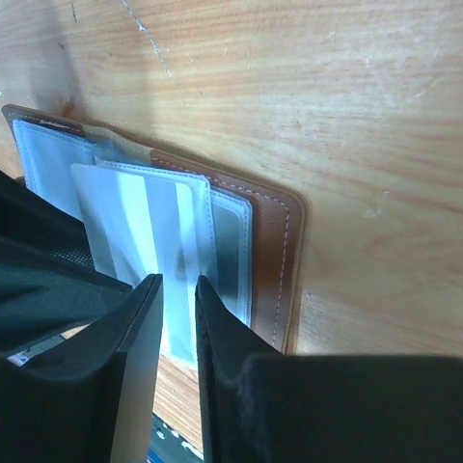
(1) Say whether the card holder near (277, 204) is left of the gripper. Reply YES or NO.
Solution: NO.
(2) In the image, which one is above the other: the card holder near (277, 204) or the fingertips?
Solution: The card holder near (277, 204).
